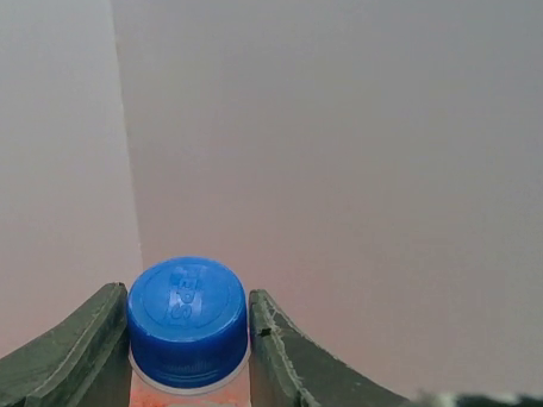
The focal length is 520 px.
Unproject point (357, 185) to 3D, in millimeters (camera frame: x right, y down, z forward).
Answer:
(93, -19, 586)

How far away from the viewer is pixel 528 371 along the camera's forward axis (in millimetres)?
603

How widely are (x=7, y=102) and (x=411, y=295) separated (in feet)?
1.615

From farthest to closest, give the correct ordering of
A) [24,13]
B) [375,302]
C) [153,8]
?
[375,302] → [153,8] → [24,13]

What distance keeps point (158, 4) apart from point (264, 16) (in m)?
0.127

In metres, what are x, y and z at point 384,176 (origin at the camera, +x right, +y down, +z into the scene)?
(0.118, -0.028, 0.573)

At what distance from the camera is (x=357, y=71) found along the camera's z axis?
1.732ft

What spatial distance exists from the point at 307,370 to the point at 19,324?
53.3 cm

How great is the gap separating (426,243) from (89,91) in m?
0.427

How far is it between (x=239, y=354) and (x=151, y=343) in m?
0.023

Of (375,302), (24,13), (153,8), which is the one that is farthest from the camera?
(375,302)

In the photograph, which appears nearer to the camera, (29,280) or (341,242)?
(29,280)

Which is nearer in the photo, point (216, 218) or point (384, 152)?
point (384, 152)

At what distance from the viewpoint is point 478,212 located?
552 millimetres

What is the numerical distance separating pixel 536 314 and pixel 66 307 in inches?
20.72

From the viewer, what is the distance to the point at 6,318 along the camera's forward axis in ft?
1.673

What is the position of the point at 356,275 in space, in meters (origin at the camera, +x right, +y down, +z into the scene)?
(0.100, 0.087, 0.628)

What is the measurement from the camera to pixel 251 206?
636 mm

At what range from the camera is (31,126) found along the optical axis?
533 mm

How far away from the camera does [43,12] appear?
535mm

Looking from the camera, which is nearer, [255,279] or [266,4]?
[266,4]

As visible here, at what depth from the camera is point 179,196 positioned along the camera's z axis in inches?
26.00

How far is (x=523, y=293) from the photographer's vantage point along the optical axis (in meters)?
0.570
